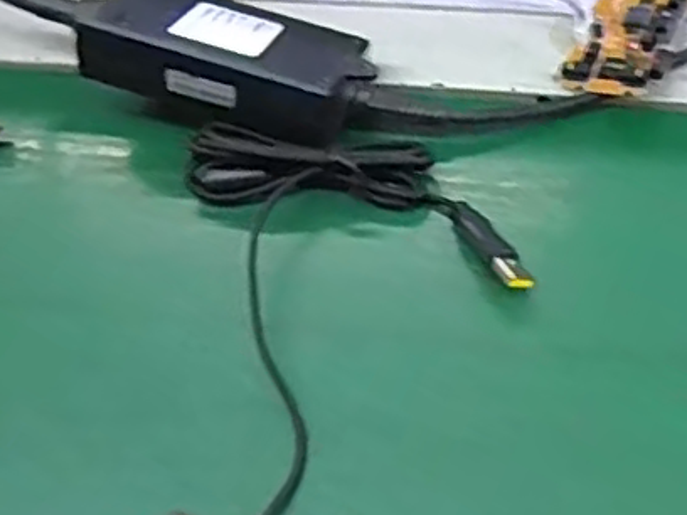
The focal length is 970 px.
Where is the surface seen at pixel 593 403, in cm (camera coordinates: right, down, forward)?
(9.1, 5.2, 35.1)

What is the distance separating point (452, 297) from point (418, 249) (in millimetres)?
26

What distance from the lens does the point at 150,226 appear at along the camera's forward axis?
41.8 centimetres

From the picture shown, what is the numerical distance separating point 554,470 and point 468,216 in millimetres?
100

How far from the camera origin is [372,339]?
37.5 cm

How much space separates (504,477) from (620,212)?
0.415 ft

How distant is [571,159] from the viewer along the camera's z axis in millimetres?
413

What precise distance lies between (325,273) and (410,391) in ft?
0.217

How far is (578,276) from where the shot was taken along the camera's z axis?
1.240 ft

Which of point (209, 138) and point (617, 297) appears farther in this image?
point (209, 138)

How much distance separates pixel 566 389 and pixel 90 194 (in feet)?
0.713

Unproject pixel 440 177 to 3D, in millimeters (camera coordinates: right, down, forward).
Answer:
(41, -34, 403)

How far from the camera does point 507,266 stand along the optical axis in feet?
1.176

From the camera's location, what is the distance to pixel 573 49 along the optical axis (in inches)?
16.79

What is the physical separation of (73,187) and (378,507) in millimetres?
198

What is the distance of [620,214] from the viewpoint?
399 millimetres

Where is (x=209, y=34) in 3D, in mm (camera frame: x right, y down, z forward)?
(-56, -95, 412)

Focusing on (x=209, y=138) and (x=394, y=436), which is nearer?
(x=394, y=436)

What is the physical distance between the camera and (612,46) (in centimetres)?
41.7

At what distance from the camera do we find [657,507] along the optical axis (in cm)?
33.2
